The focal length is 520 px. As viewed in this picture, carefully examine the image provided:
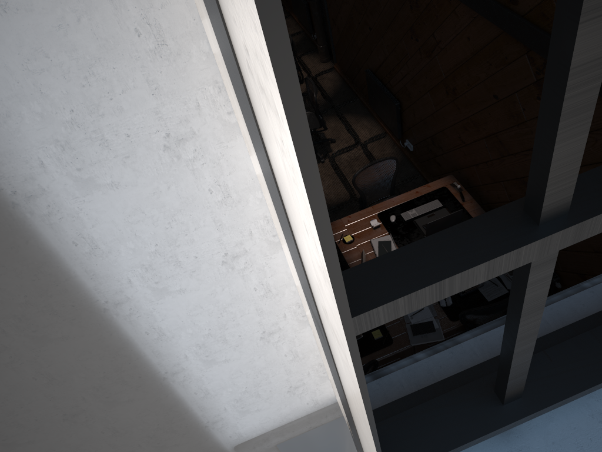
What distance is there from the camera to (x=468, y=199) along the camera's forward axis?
18.4ft

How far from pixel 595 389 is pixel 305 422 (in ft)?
3.23

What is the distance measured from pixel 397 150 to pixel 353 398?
22.8 ft

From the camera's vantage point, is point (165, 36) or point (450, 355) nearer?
point (165, 36)

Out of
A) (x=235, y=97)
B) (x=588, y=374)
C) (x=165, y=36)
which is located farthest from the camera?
(x=588, y=374)

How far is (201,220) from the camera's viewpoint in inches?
44.6

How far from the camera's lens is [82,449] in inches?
62.2

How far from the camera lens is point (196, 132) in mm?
985

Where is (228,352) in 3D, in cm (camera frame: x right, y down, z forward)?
(-21, 36, 149)

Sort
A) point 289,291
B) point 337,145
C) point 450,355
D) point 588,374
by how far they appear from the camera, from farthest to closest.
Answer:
1. point 337,145
2. point 450,355
3. point 588,374
4. point 289,291

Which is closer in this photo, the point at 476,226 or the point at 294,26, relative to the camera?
the point at 476,226

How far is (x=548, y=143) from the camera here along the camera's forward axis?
826mm

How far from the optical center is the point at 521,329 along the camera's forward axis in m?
1.22

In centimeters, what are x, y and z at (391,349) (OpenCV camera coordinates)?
(80, 110, 462)

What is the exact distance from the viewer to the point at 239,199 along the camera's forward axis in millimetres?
1128

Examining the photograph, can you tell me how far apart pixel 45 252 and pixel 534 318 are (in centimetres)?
108

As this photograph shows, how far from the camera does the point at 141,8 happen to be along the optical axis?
81 centimetres

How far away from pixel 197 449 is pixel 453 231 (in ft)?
4.29

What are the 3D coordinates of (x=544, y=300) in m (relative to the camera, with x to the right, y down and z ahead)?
(0.54, 0.16, 1.16)

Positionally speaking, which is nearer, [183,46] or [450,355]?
[183,46]

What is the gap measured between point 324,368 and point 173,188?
3.08ft

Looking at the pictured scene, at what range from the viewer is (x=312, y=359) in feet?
5.49

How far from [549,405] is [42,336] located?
4.50 ft
